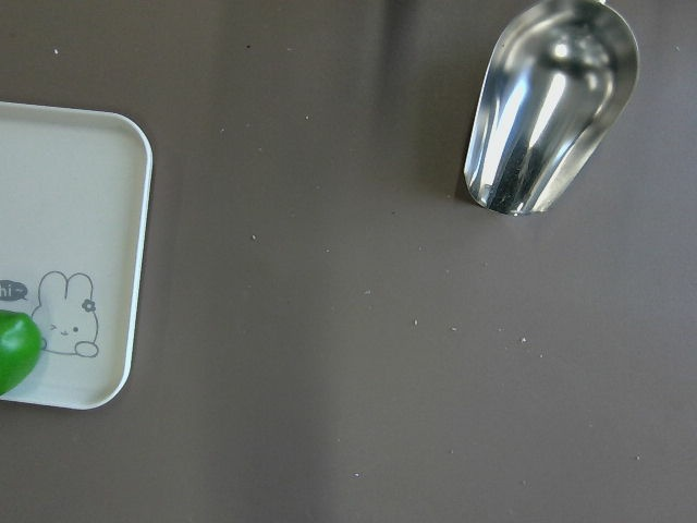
Estimate depth: the point at [303, 251].

About 15.0in

What's the depth to the point at [607, 71]?

About 13.5in

How much distance lies between the point at [552, 43] and the point at [330, 260], point to point?

About 8.6in

If you stretched a string from the point at [607, 71] straight to the point at [492, 144], how long would it be?

About 3.5in

How far away does the point at [630, 356] sit from the point where this was shot?

About 14.7in

Say how far the point at [303, 251] is from the point at [630, 356].

About 10.0in

